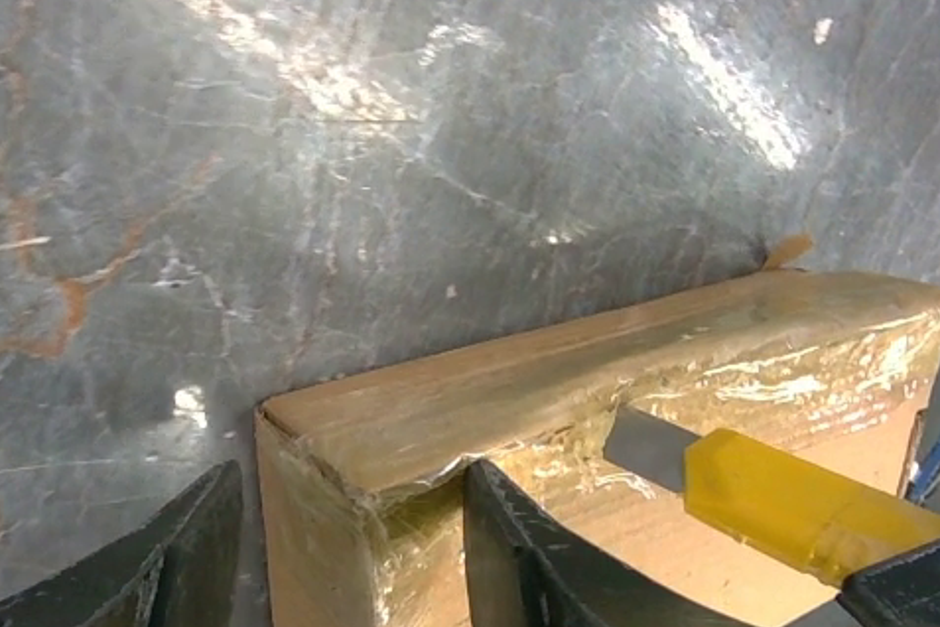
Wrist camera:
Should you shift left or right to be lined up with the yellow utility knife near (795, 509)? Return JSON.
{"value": "right"}
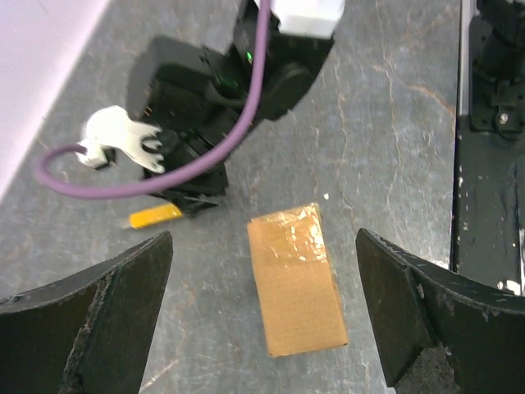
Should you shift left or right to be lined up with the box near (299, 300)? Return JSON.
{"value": "right"}
